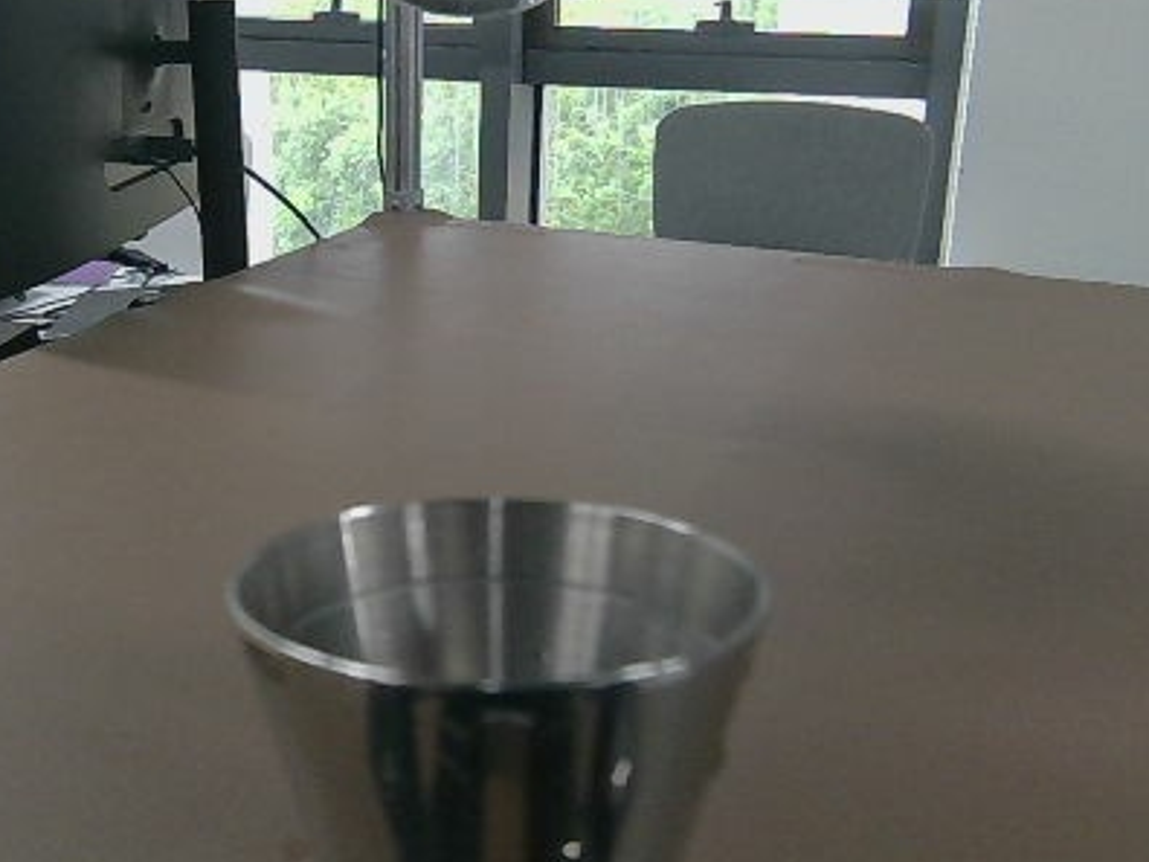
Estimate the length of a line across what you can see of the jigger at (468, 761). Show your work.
True span ≈ 3.8 cm
Opposite edges: (288, 761), (718, 761)
Span in pixels = 718 - 288 = 430 px
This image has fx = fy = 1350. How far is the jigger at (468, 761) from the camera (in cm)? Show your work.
Depth = focal length · true span / span in pixels = 1350 · 3.8 / 430 = 11.9 cm
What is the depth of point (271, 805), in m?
0.447
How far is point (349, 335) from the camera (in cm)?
99.6
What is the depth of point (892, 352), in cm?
95.2
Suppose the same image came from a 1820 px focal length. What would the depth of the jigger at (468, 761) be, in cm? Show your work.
Depth = focal length · true span / span in pixels = 1820 · 3.8 / 430 = 16.1 cm
